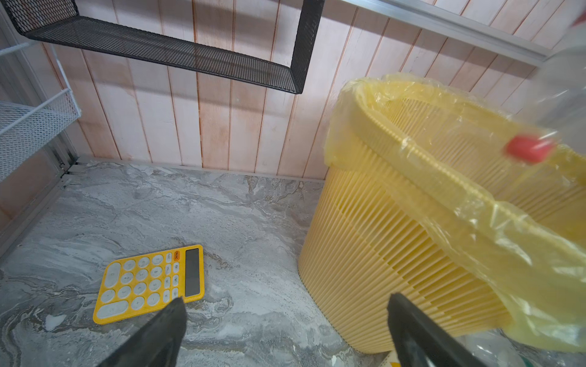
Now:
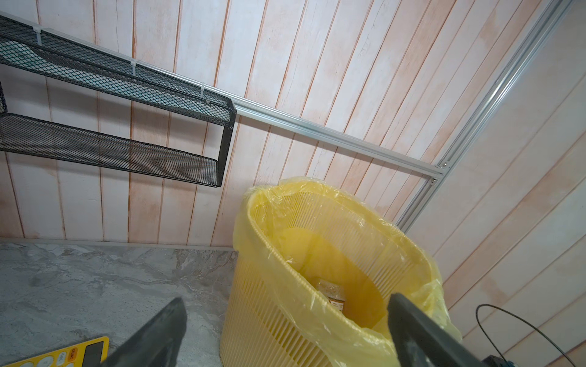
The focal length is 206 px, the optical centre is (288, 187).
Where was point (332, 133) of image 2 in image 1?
[444, 15]
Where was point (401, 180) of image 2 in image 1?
[525, 96]
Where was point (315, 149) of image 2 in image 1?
[410, 49]
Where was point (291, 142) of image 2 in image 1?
[379, 40]
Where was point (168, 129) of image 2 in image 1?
[233, 31]
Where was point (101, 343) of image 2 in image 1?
[196, 250]
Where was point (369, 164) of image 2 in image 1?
[484, 71]
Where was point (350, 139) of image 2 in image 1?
[469, 25]
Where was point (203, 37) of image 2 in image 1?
out of view
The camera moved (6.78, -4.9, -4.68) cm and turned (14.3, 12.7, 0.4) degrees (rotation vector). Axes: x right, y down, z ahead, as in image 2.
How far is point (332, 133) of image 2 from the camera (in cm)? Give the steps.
In image 1: (444, 15)
Lens distortion: small, but non-square pixels can throw off triangulation
Depth ≈ 49.6 cm
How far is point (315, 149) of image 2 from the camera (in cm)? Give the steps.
In image 1: (410, 49)
Lens distortion: small, but non-square pixels can throw off triangulation
Depth ≈ 55.2 cm
